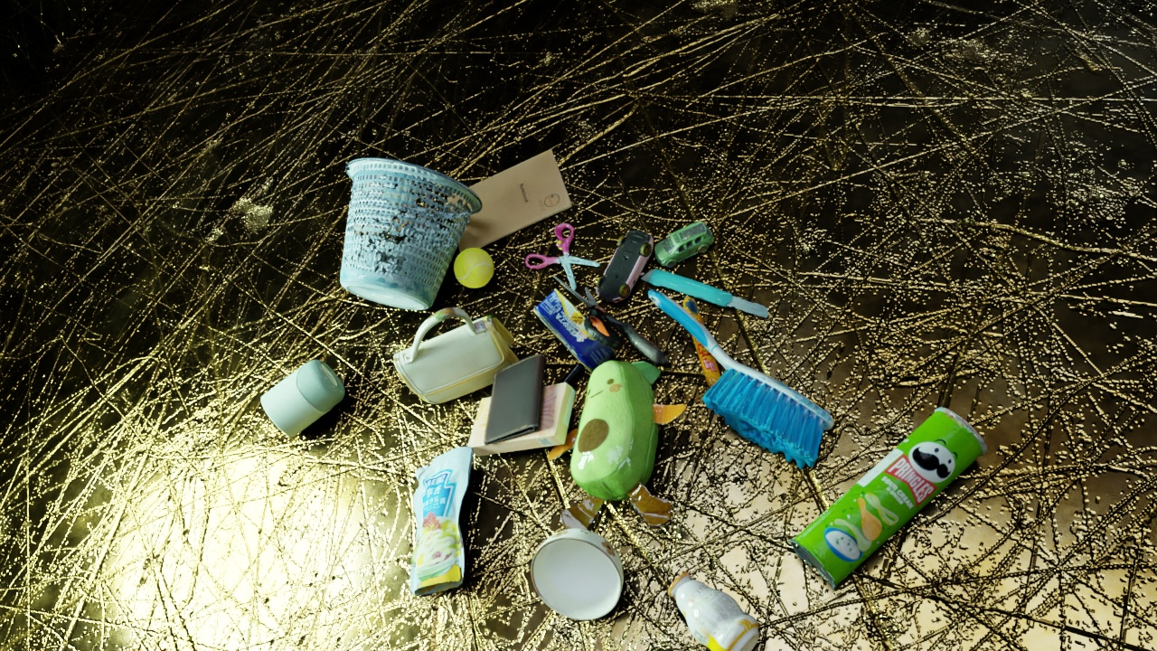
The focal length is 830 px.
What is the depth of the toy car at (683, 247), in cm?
125.1
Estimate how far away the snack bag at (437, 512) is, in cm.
113.9
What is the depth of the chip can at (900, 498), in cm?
94.7
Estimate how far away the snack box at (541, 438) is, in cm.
116.3
